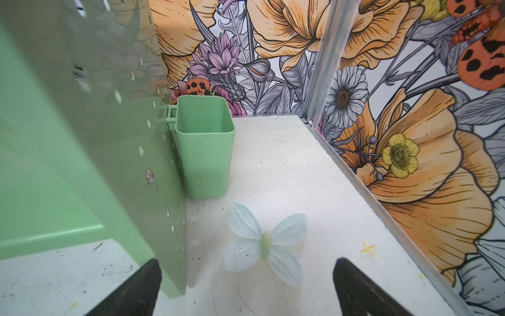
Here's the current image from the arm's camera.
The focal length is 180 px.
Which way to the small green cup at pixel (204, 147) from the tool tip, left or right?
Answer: left
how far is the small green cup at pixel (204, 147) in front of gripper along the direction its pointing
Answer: 11.1 centimetres
